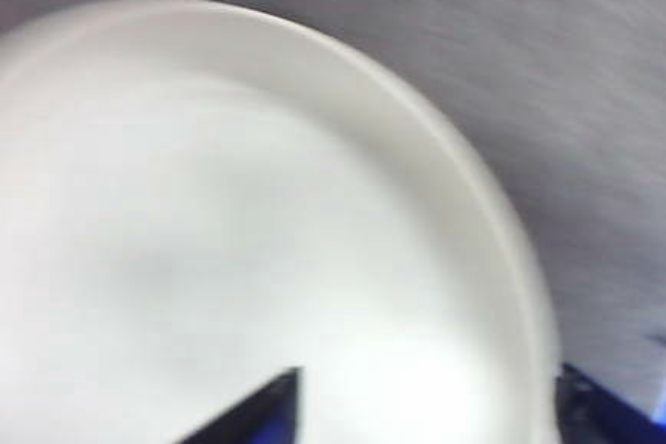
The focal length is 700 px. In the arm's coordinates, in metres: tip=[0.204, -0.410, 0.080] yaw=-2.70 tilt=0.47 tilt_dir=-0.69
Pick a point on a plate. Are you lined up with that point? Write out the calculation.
Plate: at (204, 295)
Where the gripper would land: (479, 357)
Gap right in the picture ≈ -0.083 m
Gap up in the picture ≈ 0.018 m
Picture right, in the arm's axes = (cos(yaw), sin(yaw)) = (cos(-2.70), sin(-2.70)) = (-0.904, -0.427)
Picture up, in the arm's axes = (-sin(yaw), cos(yaw)) = (0.427, -0.904)
Move = gap right · picture right + gap up · picture up = -0.083 · (-0.904, -0.427) + 0.018 · (0.427, -0.904) = (0.083, 0.019) m
New position = tip + move = (0.204, -0.410) + (0.083, 0.019) = (0.287, -0.391) m
Length of the move = √(0.083² + 0.019²) = 0.085 m
Lined up (within 0.02 m)? 0.085 ≥ 0.02, so no
